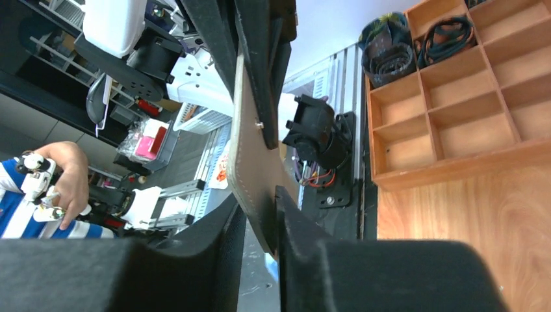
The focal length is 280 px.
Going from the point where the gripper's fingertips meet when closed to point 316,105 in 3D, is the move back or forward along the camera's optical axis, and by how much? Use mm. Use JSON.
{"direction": "forward", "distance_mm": 292}

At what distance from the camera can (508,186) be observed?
13.08 inches

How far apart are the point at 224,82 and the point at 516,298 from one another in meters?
0.358

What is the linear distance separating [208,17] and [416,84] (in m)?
0.424

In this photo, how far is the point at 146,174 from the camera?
3968mm

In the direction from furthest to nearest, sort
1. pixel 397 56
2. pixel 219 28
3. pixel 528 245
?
pixel 397 56
pixel 528 245
pixel 219 28

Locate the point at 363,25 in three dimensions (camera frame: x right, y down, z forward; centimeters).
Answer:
(20.4, -29.0, 62.6)

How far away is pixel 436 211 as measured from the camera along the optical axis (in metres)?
0.374

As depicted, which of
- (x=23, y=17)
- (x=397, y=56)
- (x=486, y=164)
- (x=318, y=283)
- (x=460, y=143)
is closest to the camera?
(x=318, y=283)

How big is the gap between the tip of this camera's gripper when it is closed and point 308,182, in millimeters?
408

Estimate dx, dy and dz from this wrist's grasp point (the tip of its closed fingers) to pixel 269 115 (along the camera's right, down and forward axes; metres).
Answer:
(0.004, -0.041, 0.002)

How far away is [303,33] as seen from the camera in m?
0.675

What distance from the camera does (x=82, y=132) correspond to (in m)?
3.806

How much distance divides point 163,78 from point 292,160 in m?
0.323

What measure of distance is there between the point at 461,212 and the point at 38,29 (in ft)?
15.958

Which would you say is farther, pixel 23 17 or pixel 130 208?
pixel 23 17

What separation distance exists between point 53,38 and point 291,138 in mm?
4602

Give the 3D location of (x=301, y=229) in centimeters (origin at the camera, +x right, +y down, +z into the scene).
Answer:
(0.9, 2.3, 8.6)

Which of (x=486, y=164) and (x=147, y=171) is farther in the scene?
(x=147, y=171)

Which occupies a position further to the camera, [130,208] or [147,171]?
[147,171]

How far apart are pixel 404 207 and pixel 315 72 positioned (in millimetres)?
439

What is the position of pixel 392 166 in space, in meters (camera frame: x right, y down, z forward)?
(0.190, 0.019, 0.445)

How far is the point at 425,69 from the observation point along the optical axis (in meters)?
0.433

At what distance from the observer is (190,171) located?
298.3 cm

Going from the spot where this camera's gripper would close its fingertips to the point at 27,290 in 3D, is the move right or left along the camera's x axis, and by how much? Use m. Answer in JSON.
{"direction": "left", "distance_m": 0.021}

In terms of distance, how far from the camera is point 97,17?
12.55 inches

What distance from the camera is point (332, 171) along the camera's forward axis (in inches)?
20.23
